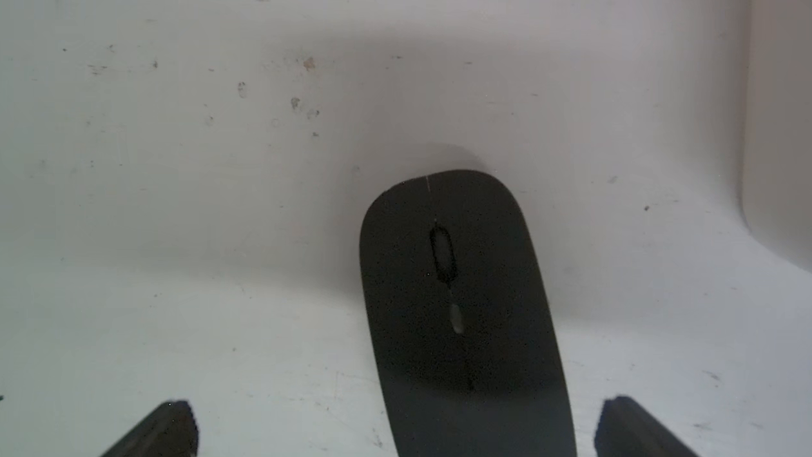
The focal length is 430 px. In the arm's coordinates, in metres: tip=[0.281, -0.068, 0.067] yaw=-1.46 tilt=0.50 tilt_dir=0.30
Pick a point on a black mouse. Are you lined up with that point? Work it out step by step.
Black mouse: pixel (459, 317)
Where the gripper would land: (414, 347)
Gap right in the image ≈ 0.014 m
Gap up in the image ≈ 0.009 m
Image right, in the arm's axes = (cos(yaw), sin(yaw)) = (cos(-1.46), sin(-1.46)) = (0.111, -0.994)
Image up, in the arm's axes = (-sin(yaw), cos(yaw)) = (0.994, 0.111)
Move = gap right × image right + gap up × image up = 0.014 × (0.111, -0.994) + 0.009 × (0.994, 0.111) = (0.010, -0.013) m
New position = tip + move = (0.281, -0.068) + (0.010, -0.013) = (0.291, -0.081) m
Length of the move = √(0.010² + (-0.013)²) = 0.016 m
Lined up (within 0.02 m)? 0.016 < 0.02, so yes
